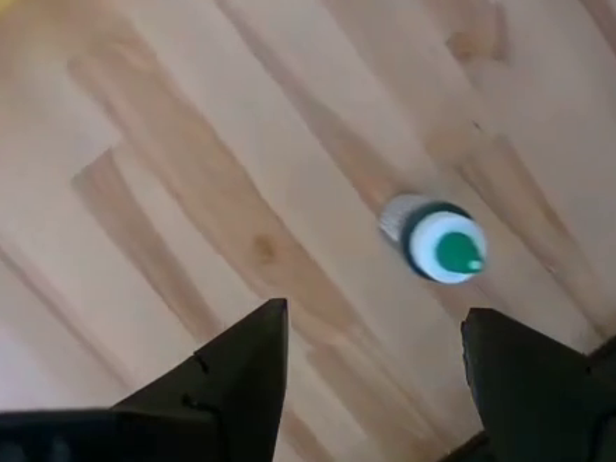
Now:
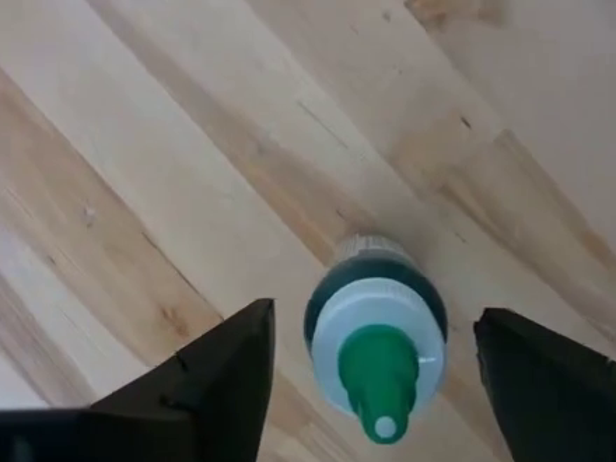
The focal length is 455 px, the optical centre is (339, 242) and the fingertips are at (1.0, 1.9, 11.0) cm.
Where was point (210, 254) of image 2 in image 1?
[297, 199]
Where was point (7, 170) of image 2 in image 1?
[150, 127]
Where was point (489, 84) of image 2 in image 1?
[494, 103]
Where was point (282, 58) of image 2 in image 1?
[361, 71]
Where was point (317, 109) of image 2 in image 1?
[381, 109]
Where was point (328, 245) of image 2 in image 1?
[380, 202]
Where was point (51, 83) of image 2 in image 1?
[191, 68]
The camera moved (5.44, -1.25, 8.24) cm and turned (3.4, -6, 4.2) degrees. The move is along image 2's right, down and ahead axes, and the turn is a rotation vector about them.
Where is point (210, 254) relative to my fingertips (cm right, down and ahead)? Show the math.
Match in image 1: (297, 199)
Lens distortion: small
Without the rotation = (297, 199) rotated by (-3.4, 6, -4.2) degrees = (343, 228)
Parallax in x = 343 − 210 = 133 px
Pixels from centre = 343 − 339 = 4 px
Depth = (focal length × move right − pixels from centre × move ahead) ÷ parallax = (455 × 5.44 − 4 × 8.24) ÷ 133 = (2475.2 − 32.96) ÷ 133 = 2442.24 ÷ 133 = 18.4 cm
Right of the camera = (x − centre x) × depth ÷ focal length = (210 − 339) × 18.4 ÷ 455 = -5.2 cm
Down from the camera = (y − centre y) × depth ÷ focal length = (254 − 242) × 18.4 ÷ 455 = 0.5 cm
From the fingertips = (right, down, depth) − fingertips = (-5.2, 0.5, 18.4) − (1.0, 1.9, 11.0) = (-6.2, -1.4, 7.4) cm
Between the fingers? no
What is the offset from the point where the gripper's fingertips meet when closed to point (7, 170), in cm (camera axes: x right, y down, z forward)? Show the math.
Match in image 1: (150, 127)
Lens distortion: small
Without the rotation = (150, 127) rotated by (-3.4, 6, -4.2) degrees = (199, 171)
Parallax in x = 199 − 7 = 192 px
Pixels from centre = 199 − 339 = -140 px
Depth = (focal length × move right − pixels from centre × move ahead) ÷ parallax = (455 × 5.44 − (-140) × 8.24) ÷ 192 = (2475.2 − (-1153.6)) ÷ 192 = 3628.8 ÷ 192 = 18.9 cm
Right of the camera ≈ -14.0 cm
Down from the camera ≈ -3.1 cm
From the fingertips = (right, down, depth) − fingertips = (-14.0, -3.1, 18.9) − (1.0, 1.9, 11.0) = (-15.0, -5.0, 7.9) cm
Between the fingers? no
